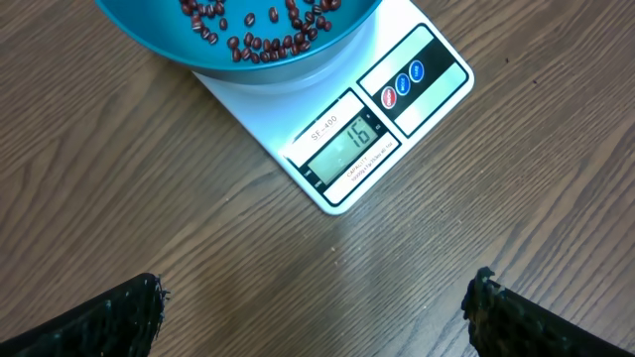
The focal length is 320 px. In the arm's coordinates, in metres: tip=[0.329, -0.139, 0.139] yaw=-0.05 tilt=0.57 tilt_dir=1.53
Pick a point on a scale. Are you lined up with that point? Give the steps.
Scale: pixel (338, 120)
Going straight down, the gripper lands at: (318, 247)
Error right in the picture ≈ 0.015 m
Error up in the picture ≈ 0.090 m
Picture right, in the arm's axes = (cos(yaw), sin(yaw)) = (cos(-0.05), sin(-0.05)) = (0.999, -0.050)
Picture up, in the arm's axes = (-sin(yaw), cos(yaw)) = (0.050, 0.999)
Move = error right · picture right + error up · picture up = 0.015 · (0.999, -0.050) + 0.090 · (0.050, 0.999) = (0.019, 0.089) m
New position = tip + move = (0.329, -0.139) + (0.019, 0.089) = (0.348, -0.050) m
Distance to move = √(0.019² + 0.089²) = 0.091 m
Lined up (within 0.02 m)? 0.091 ≥ 0.02, so no
